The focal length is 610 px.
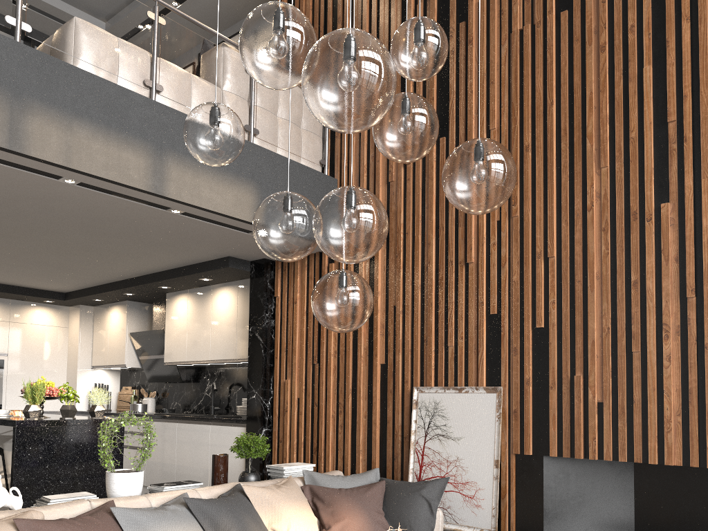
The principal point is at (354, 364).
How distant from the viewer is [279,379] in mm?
5589

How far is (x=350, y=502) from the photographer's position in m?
3.89

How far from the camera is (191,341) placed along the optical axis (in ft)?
21.7

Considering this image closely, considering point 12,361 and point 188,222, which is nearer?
point 188,222

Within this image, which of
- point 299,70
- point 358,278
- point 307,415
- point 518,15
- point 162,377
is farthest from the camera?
point 162,377

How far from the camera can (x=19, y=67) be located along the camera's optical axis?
325 cm

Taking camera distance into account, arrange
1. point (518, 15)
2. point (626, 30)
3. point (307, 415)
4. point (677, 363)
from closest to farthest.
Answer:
point (677, 363), point (626, 30), point (518, 15), point (307, 415)

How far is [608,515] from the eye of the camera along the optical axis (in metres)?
3.96

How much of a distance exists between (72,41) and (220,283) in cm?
297

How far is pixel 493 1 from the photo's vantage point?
170 inches

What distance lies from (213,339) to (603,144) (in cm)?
415

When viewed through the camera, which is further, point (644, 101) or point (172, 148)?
point (172, 148)

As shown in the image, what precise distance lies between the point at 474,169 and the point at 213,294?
4.91 meters

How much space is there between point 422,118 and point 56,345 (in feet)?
23.9

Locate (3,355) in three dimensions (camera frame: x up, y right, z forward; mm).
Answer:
(103, -4359, 7532)

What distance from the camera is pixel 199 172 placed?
13.5 ft

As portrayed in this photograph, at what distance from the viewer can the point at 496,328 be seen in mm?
4198

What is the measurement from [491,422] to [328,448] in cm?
156

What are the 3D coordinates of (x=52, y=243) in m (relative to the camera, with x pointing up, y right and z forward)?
(1.03, -2.58, 5.19)

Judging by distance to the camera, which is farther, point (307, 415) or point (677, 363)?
point (307, 415)

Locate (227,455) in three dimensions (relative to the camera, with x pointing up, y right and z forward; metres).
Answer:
(-0.63, -0.86, 4.13)

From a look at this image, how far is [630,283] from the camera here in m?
3.64

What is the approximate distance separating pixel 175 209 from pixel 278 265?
1545mm
